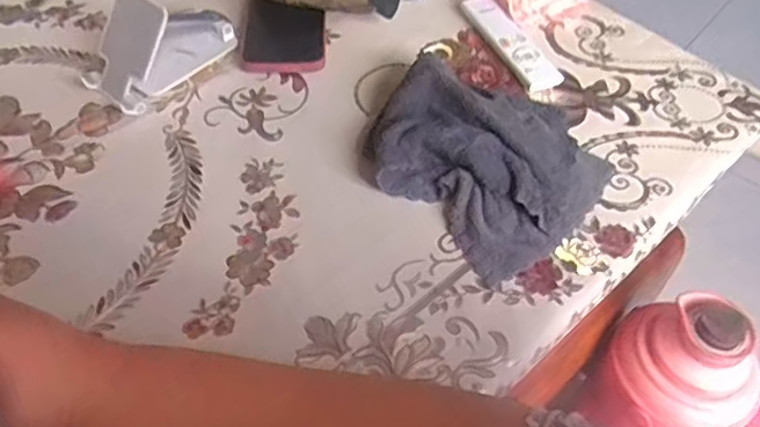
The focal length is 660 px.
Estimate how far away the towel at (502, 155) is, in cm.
53.7
